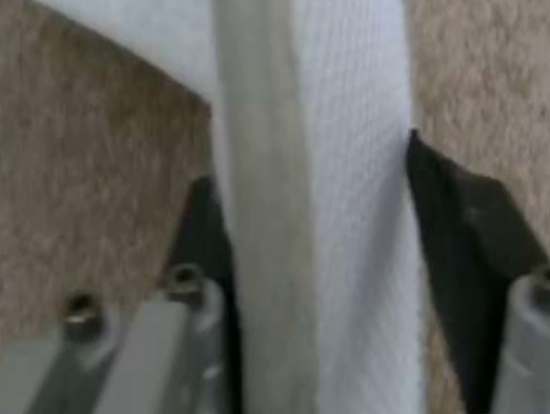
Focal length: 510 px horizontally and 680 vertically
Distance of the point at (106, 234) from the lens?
12.9 cm

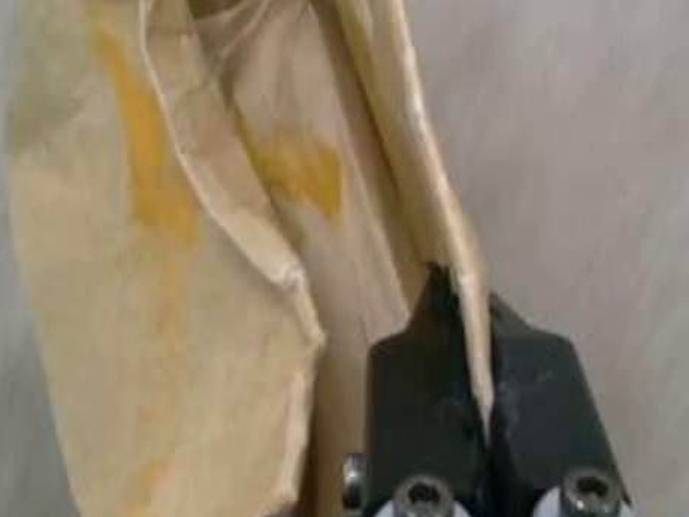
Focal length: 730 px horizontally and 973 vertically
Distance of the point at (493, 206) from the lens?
25.1 cm

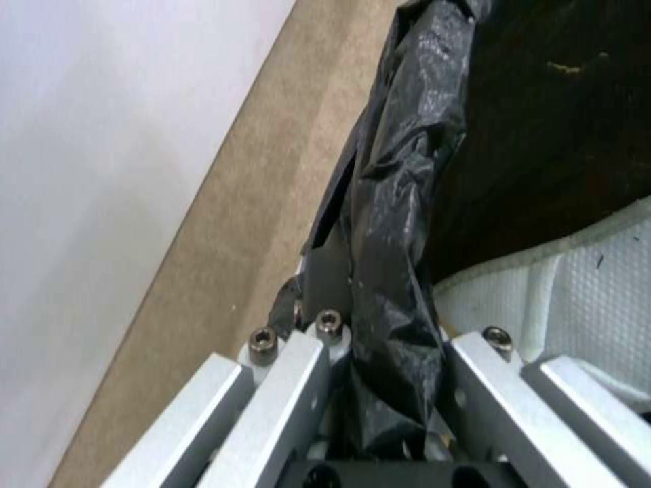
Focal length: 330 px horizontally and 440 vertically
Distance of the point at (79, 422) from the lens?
40.5 cm

